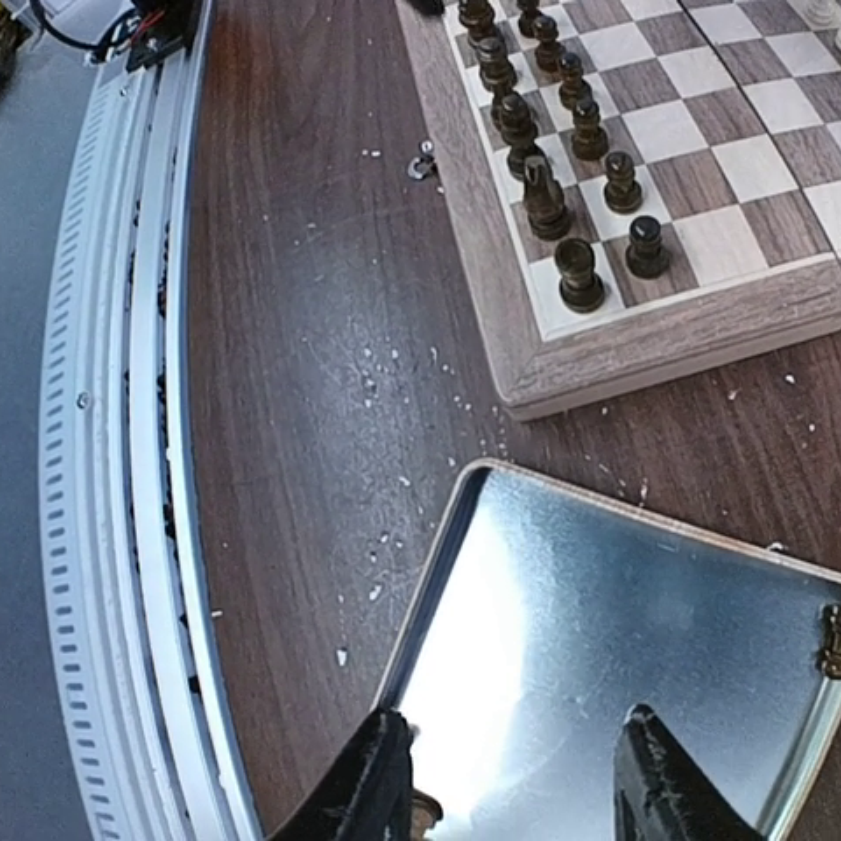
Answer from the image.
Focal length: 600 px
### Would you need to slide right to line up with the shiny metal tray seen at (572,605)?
yes

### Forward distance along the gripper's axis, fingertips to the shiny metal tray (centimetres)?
10.6 centimeters

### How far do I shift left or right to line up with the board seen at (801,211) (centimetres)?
right by 11.8 centimeters

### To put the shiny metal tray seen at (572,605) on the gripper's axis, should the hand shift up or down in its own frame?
down

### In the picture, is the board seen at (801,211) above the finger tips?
yes

